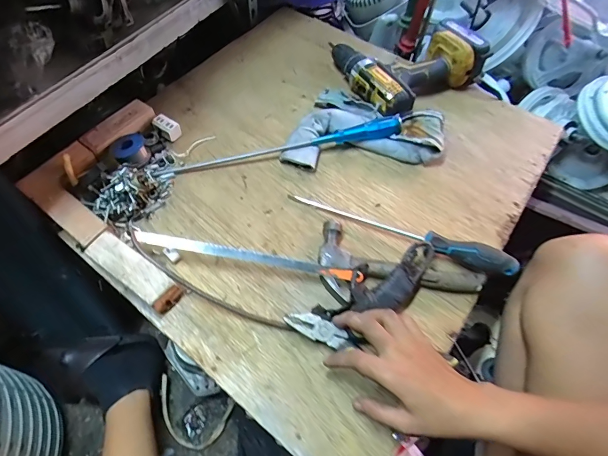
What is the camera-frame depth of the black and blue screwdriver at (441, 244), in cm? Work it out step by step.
Edges: (295, 201), (514, 258)
Real size parallel to the image plane ~ 30.9 cm
Size in the image = sqrt((514 - 295)**2 + (258 - 201)**2) = 226 px
Focal length ~ 370 px
Distance = focal length * real size / size in the image = 370 * 30.9 / 226 = 50.6 cm
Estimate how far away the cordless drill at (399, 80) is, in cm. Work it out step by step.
Edges: (338, 70), (488, 43)
Real size parallel to the image plane ~ 27.3 cm
Size in the image = sqrt((488 - 338)**2 + (70 - 43)**2) = 152 px
Distance = focal length * real size / size in the image = 370 * 27.3 / 152 = 66.5 cm
